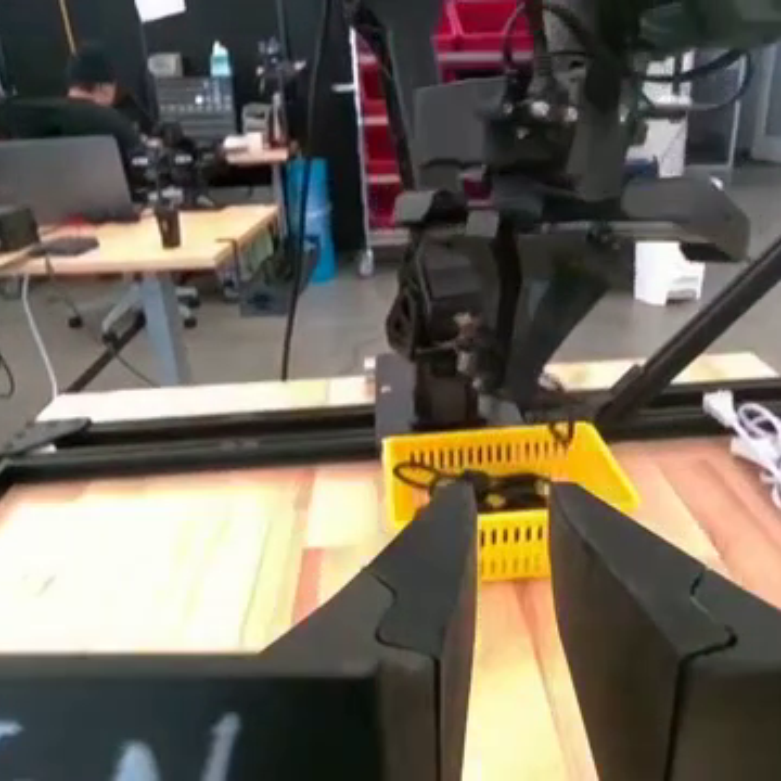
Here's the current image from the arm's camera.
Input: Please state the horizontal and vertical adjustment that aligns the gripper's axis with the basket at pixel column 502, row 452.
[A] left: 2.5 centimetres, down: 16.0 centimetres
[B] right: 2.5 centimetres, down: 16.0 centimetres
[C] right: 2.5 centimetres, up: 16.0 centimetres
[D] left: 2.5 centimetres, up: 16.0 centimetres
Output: [B] right: 2.5 centimetres, down: 16.0 centimetres
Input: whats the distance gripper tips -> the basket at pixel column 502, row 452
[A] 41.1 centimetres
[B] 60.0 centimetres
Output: [A] 41.1 centimetres
